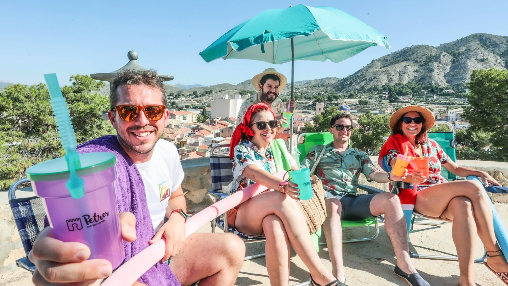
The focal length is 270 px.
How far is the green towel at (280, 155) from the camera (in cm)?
236.9
